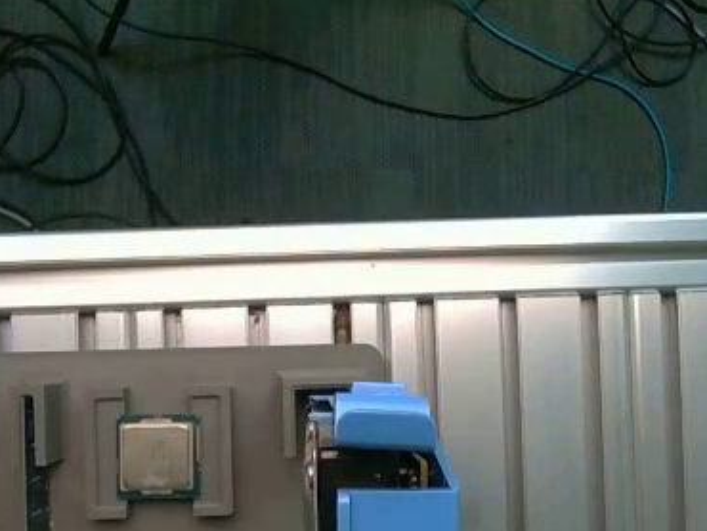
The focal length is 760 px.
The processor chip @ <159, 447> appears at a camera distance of 33.4 cm.
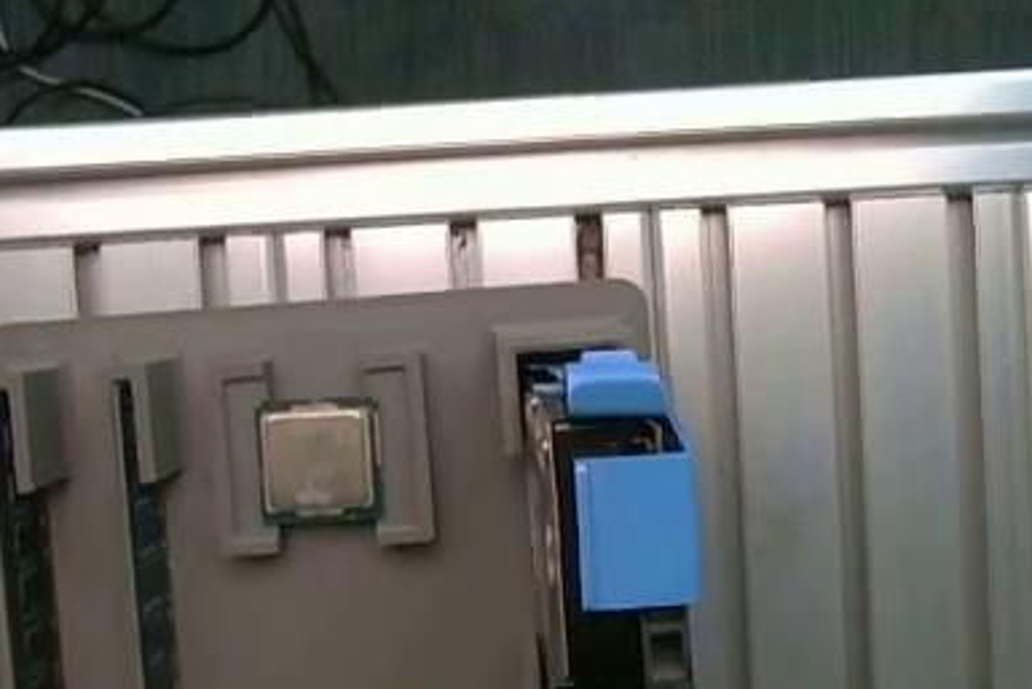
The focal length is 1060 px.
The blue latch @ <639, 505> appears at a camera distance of 18.1 cm.
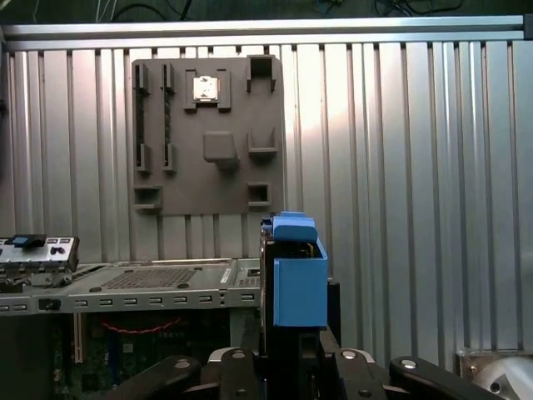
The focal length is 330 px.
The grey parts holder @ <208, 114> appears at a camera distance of 45.6 cm.
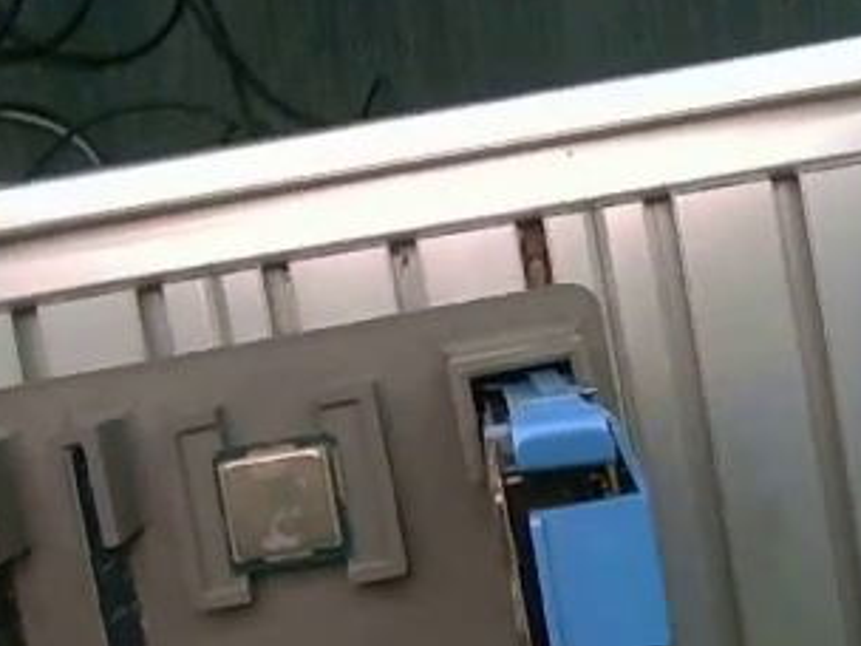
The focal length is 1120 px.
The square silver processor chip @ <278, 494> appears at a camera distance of 32.7 cm.
